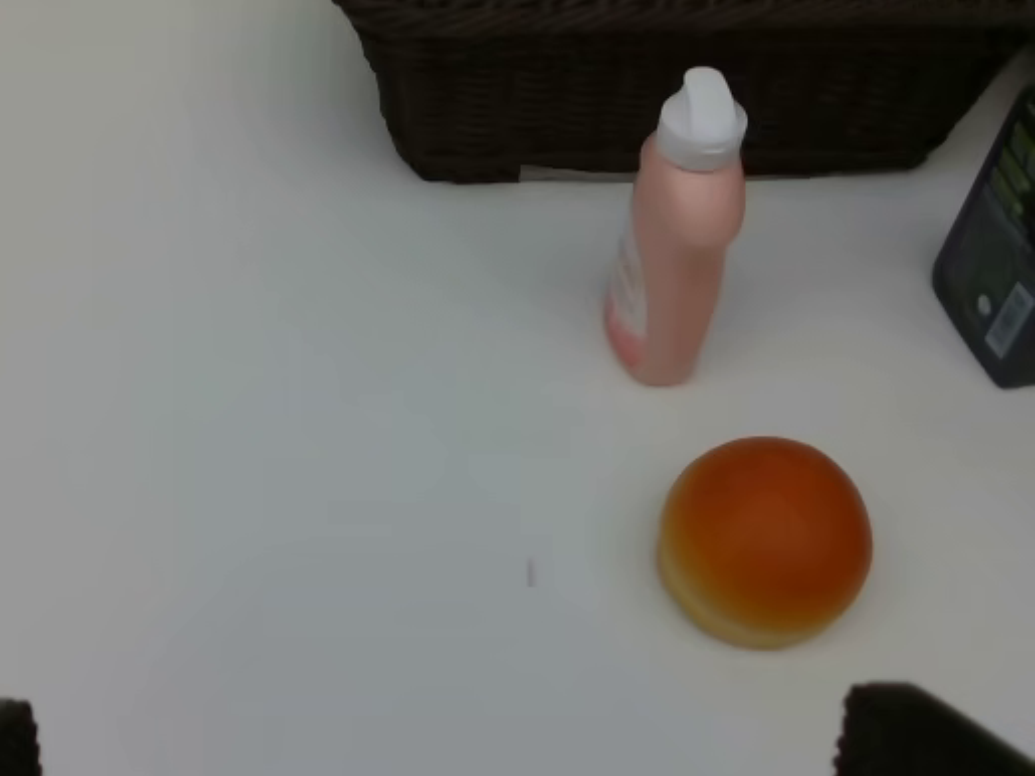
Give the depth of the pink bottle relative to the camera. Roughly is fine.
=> 41 centimetres
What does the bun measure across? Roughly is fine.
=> 7 centimetres
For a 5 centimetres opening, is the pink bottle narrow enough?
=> Yes
